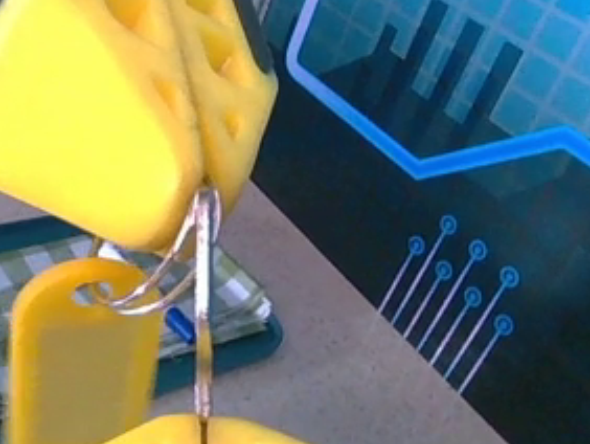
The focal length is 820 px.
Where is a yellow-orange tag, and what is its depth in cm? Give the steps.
Location: (82, 359)
Opposite edges: (10, 361), (156, 368)
Size in pixels = sqrt((156 - 10)**2 + (368 - 361)**2) = 146 px
Physical size ~ 2.4 cm
Depth = focal length * physical size / size in pixels = 820 * 2.4 / 146 = 13.5 cm
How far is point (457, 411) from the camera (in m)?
0.724
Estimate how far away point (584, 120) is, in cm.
64.4
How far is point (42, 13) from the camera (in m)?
0.106
